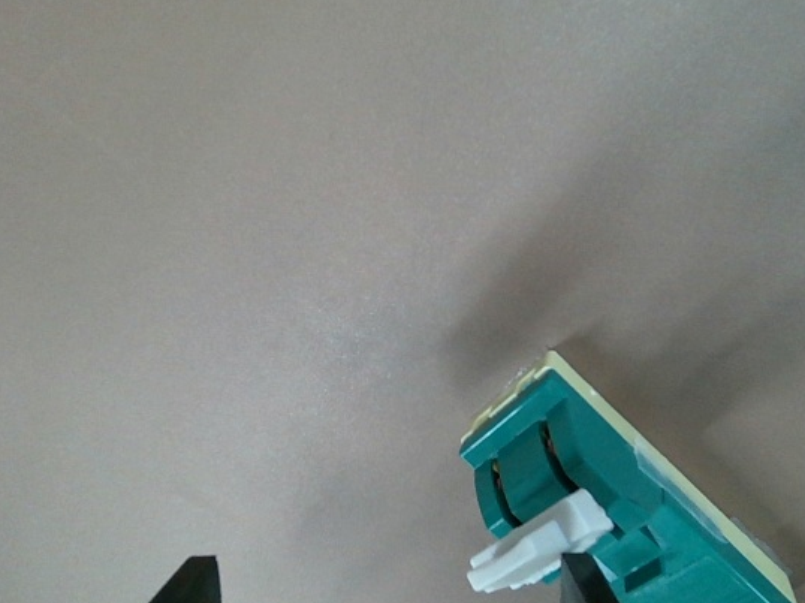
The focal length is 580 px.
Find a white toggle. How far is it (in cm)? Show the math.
Pixel: (536, 548)
Opposite edges: (523, 525), (553, 572)
Size in the image = sqrt((553 - 523)**2 + (572 - 525)**2) = 56 px
Actual size ~ 1.5 cm
Depth = focal length * actual size / size in the image = 580 * 1.5 / 56 = 15.5 cm
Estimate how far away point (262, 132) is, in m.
0.200
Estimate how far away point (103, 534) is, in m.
0.301
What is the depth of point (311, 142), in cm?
19.7
